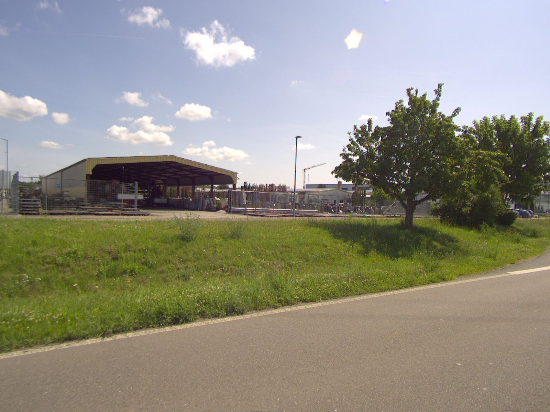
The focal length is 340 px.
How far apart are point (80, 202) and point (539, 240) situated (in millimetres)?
27356

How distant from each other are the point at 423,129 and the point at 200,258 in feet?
32.9

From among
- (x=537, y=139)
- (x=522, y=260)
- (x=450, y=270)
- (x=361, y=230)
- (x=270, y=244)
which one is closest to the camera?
(x=450, y=270)

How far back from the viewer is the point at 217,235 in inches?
373

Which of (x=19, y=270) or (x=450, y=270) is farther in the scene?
(x=450, y=270)

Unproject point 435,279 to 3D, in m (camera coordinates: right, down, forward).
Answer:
(3.39, 1.52, 7.38)

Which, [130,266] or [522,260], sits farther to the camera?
[522,260]

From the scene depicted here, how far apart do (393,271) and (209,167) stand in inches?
1127

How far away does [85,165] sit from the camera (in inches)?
1056

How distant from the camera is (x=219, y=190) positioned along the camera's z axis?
70449 mm

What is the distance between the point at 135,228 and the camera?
8967mm

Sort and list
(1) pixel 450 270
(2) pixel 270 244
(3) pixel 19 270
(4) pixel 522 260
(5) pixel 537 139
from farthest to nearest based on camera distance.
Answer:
1. (5) pixel 537 139
2. (4) pixel 522 260
3. (2) pixel 270 244
4. (1) pixel 450 270
5. (3) pixel 19 270

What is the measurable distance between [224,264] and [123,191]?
25.3 m

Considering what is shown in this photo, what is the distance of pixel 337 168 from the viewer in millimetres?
15884

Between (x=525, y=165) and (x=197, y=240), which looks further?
(x=525, y=165)

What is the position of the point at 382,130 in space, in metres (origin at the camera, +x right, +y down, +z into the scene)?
(4.37, -2.95, 14.15)

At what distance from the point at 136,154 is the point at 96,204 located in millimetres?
6947

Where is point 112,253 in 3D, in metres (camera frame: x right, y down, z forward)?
(-3.58, 1.00, 7.27)

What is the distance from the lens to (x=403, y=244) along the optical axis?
1188cm

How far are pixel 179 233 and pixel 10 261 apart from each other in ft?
12.1

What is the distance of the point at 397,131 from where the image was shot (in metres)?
13.6

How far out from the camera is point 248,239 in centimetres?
950

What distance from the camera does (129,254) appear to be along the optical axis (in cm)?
724
